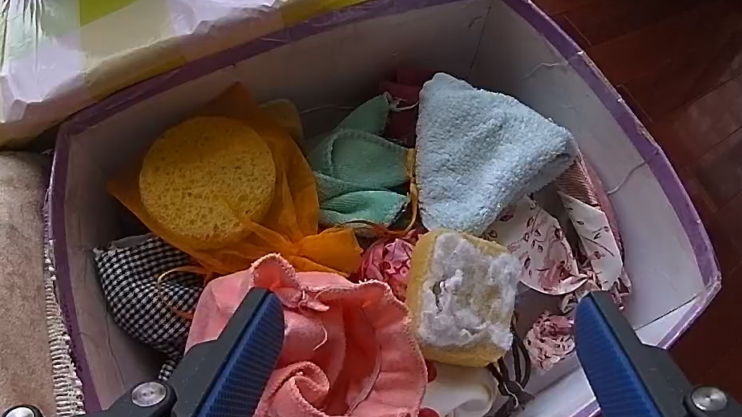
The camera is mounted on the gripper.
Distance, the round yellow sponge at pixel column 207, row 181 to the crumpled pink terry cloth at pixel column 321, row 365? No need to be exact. about 128mm
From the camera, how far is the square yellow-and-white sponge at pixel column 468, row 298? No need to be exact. about 229mm
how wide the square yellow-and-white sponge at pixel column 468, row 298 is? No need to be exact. about 55mm
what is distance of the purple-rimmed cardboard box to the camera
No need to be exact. about 237mm
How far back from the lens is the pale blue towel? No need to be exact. about 288mm
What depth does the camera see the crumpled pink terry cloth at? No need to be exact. about 170mm
